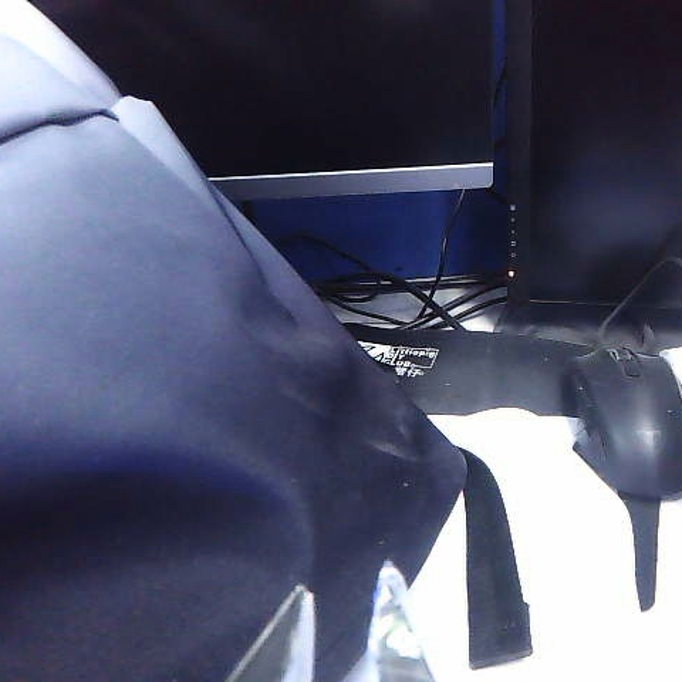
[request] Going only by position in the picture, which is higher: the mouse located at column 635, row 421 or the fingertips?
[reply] the mouse located at column 635, row 421
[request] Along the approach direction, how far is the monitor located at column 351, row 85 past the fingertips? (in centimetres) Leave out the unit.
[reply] 36.7
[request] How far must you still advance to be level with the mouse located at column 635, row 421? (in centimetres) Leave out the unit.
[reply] 21.8
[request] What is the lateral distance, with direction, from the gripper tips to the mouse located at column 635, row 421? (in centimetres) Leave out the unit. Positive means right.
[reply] +13.2
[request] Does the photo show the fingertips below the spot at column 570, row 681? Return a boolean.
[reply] false
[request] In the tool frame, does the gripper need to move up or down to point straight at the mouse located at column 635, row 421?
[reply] down
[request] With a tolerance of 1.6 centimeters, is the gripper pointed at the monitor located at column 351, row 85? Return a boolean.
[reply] false
